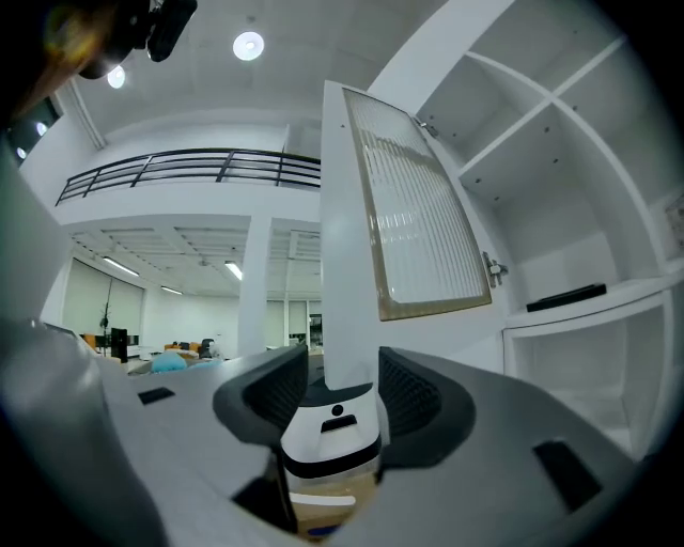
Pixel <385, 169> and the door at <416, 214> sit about 3 inches from each other.
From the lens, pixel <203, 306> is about 151 inches away.
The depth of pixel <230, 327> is 156 inches.
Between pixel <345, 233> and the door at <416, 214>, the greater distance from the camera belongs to the door at <416, 214>.
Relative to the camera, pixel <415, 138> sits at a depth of 12 inches.
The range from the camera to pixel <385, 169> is 8 inches.
